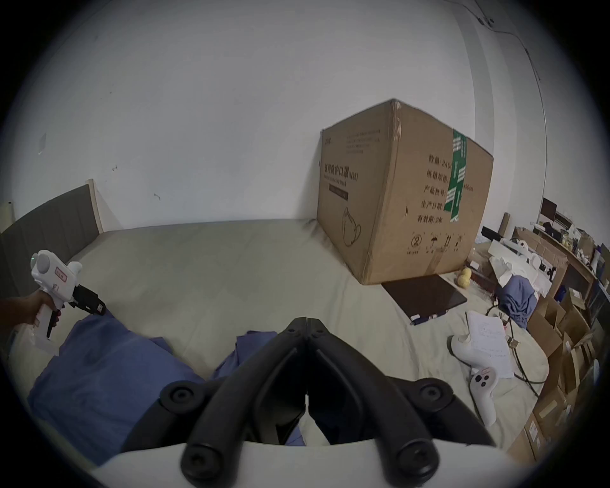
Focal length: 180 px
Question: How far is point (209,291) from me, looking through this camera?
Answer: 415 millimetres.

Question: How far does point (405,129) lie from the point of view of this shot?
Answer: 314 millimetres.

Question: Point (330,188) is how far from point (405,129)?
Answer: 462 millimetres.

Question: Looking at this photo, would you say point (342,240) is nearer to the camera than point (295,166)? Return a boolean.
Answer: True

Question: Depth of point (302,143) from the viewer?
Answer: 839 millimetres.

